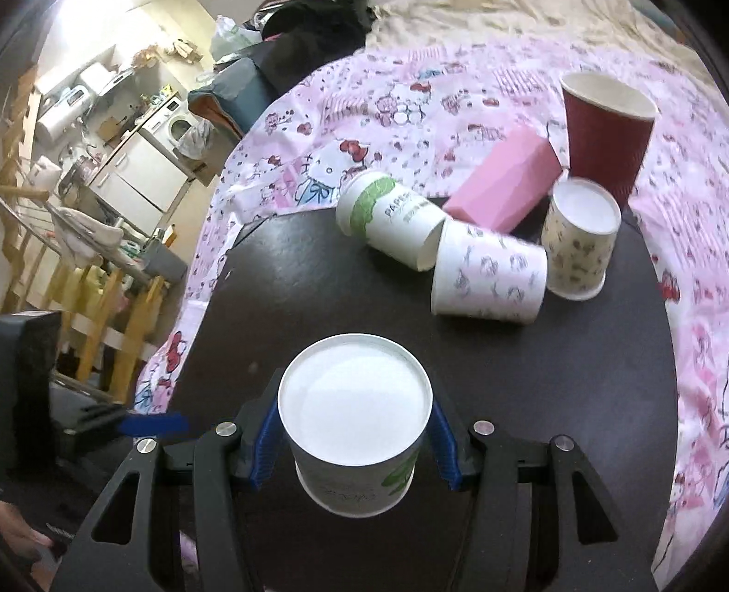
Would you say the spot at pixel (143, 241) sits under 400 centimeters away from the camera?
yes
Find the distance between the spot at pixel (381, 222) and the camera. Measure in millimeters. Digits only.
216
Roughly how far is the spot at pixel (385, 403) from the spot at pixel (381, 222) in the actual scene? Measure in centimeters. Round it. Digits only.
16
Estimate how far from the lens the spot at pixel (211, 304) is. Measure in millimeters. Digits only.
325
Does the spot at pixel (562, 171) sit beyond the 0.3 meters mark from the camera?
no
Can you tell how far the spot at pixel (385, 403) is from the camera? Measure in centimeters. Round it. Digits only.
9
